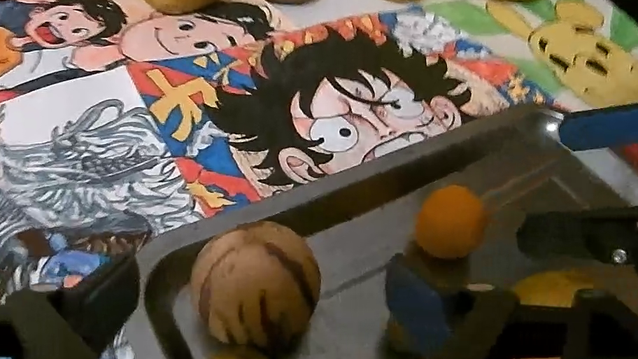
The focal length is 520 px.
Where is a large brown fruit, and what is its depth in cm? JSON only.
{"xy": [255, 278], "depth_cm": 18.0}
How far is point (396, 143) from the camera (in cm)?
30.1
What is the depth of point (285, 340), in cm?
18.6
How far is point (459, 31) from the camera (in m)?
0.402
